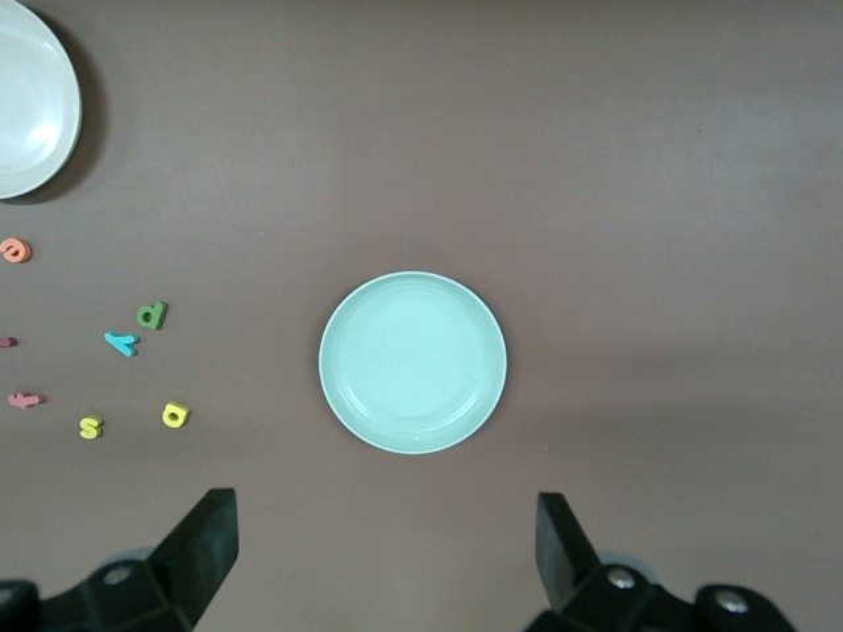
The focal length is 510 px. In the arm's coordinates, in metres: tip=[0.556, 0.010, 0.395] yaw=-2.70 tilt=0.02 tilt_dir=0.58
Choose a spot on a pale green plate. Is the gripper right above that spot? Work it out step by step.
Pale green plate: pixel (412, 362)
Spot straight below the gripper: (417, 330)
Error right in the image ≈ -0.006 m
Error up in the image ≈ -0.036 m
Image right, in the arm's axes = (cos(yaw), sin(yaw)) = (cos(-2.70), sin(-2.70)) = (-0.904, -0.427)
Image up, in the arm's axes = (-sin(yaw), cos(yaw)) = (0.427, -0.904)
Move = error right · image right + error up · image up = -0.006 · (-0.904, -0.427) + (-0.036) · (0.427, -0.904) = (-0.010, 0.035) m
New position = tip + move = (0.556, 0.010) + (-0.010, 0.035) = (0.546, 0.045) m
Length of the move = √((-0.010)² + 0.035²) = 0.036 m
Lined up (within 0.02 m)? 0.036 ≥ 0.02, so no
